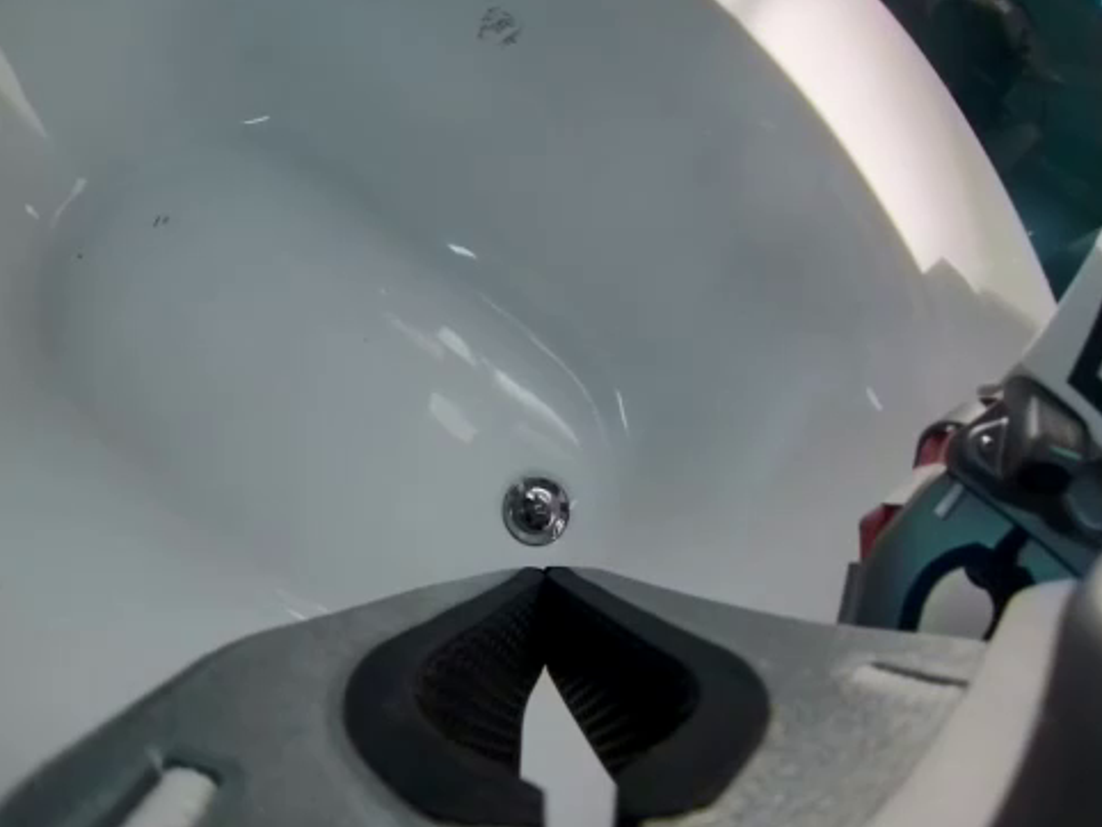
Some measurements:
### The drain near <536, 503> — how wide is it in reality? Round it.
~7 cm.

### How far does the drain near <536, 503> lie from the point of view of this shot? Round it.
~33 cm.

